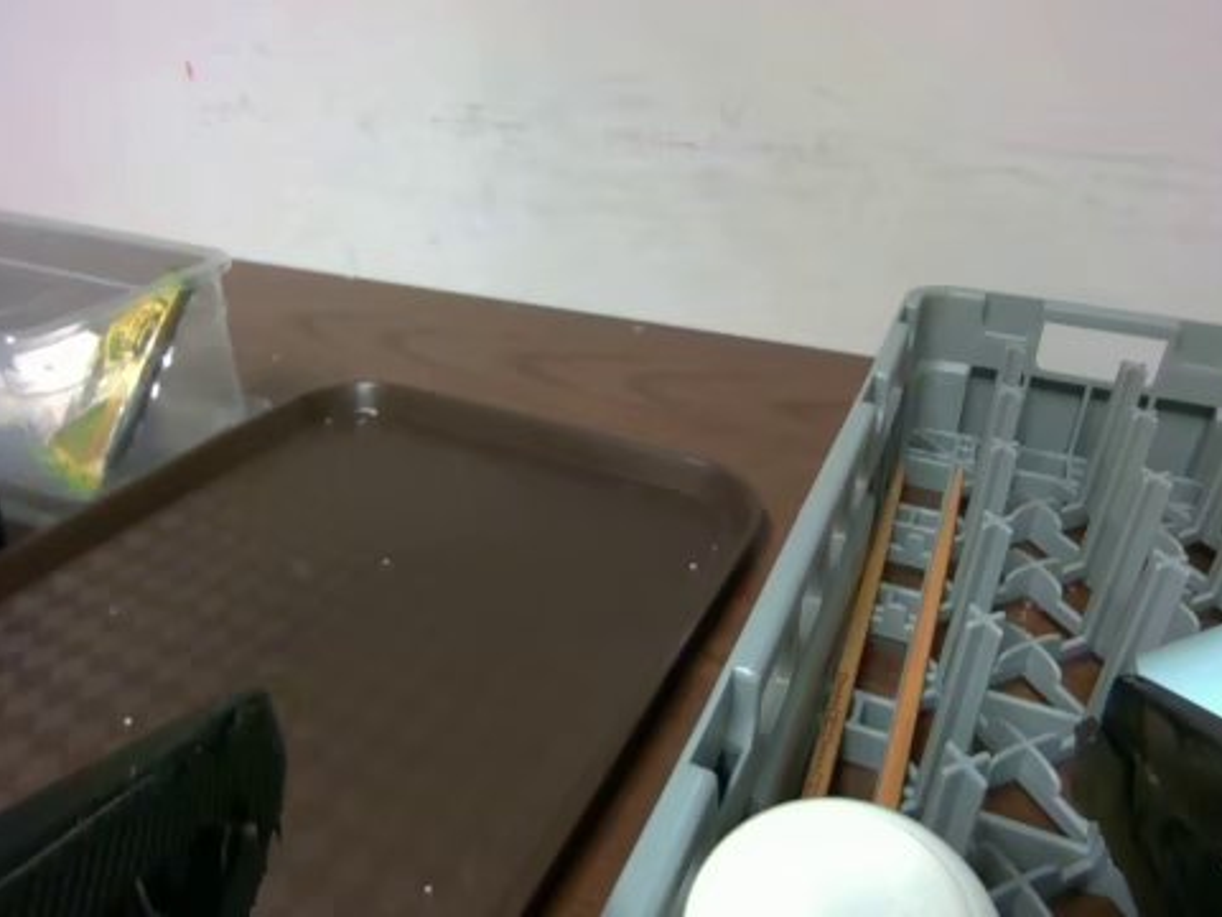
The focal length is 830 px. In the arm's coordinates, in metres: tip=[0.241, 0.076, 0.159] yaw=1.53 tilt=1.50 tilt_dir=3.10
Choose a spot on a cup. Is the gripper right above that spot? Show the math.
Cup: at (846, 864)
Spot straight below the gripper: below the picture
Gap right in the picture ≈ 0.031 m
Gap up in the picture ≈ 0.028 m
Picture right, in the arm's axes = (cos(yaw), sin(yaw)) = (cos(1.53), sin(1.53)) = (0.041, 0.999)
Picture up, in the arm's axes = (-sin(yaw), cos(yaw)) = (-0.999, 0.041)
Move = gap right × picture right + gap up × picture up = 0.031 × (0.041, 0.999) + 0.028 × (-0.999, 0.041) = (-0.027, 0.032) m
Goal = tip + move = (0.241, 0.076) + (-0.027, 0.032) = (0.214, 0.108) m
Length of the move = √((-0.027)² + 0.032²) = 0.042 m
Lined up (within 0.02 m)? 0.042 ≥ 0.02, so no
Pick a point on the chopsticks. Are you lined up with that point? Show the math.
Chopsticks: at (922, 638)
Spot straight below the gripper: below the picture
Gap right in the picture ≈ 0.097 m
Gap up in the picture ≈ 0.185 m
Picture right, in the arm's axes = (cos(yaw), sin(yaw)) = (cos(1.53), sin(1.53)) = (0.041, 0.999)
Picture up, in the arm's axes = (-sin(yaw), cos(yaw)) = (-0.999, 0.041)
Move = gap right × picture right + gap up × picture up = 0.097 × (0.041, 0.999) + 0.185 × (-0.999, 0.041) = (-0.181, 0.104) m
Goal = tip + move = (0.241, 0.076) + (-0.181, 0.104) = (0.060, 0.180) m
Length of the move = √((-0.181)² + 0.104²) = 0.209 m
Lined up (within 0.02 m)? 0.209 ≥ 0.02, so no
